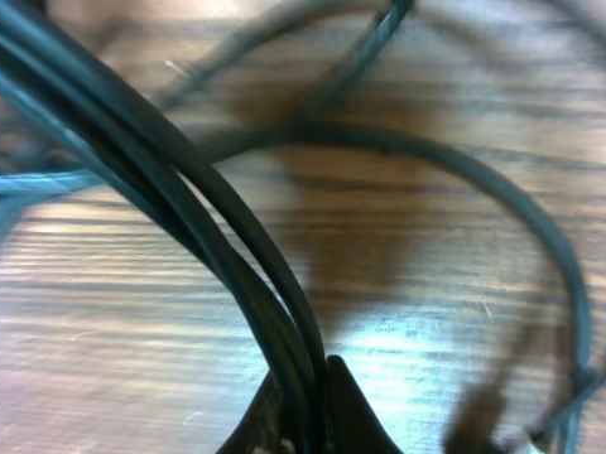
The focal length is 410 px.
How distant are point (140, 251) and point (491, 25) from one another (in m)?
0.10

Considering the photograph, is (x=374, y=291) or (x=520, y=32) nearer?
(x=520, y=32)

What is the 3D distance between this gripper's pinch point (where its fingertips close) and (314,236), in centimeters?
3.3

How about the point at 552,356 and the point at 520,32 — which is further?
the point at 552,356

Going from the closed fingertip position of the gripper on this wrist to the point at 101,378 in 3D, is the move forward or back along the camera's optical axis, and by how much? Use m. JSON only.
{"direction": "forward", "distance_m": 0.031}

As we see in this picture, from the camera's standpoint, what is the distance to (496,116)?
8.6 cm

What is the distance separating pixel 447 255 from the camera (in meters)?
0.10

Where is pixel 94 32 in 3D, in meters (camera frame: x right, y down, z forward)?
(-0.047, -0.044, 0.093)

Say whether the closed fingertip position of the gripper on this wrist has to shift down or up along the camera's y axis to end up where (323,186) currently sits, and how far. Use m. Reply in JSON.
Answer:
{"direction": "up", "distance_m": 0.044}

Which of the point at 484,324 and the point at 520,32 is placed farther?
the point at 484,324

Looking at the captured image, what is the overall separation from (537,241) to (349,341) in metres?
0.05

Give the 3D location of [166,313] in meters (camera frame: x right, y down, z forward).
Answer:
(-0.038, 0.024, 0.115)

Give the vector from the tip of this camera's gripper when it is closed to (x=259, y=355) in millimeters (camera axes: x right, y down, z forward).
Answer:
(-16, 1, 20)

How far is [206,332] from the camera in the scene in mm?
115

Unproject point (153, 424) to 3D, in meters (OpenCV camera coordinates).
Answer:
(-0.046, 0.062, 0.129)

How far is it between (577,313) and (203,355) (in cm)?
9.9

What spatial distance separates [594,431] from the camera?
4.21 inches

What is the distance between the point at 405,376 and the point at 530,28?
0.289 feet

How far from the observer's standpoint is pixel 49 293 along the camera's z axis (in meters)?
0.12

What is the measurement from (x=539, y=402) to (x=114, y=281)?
0.393 feet

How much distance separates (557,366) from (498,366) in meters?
0.01

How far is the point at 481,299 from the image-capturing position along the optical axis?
0.327 ft

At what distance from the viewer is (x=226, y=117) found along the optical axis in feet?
0.31

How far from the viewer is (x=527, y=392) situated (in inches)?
4.18

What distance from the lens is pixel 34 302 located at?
4.74 inches
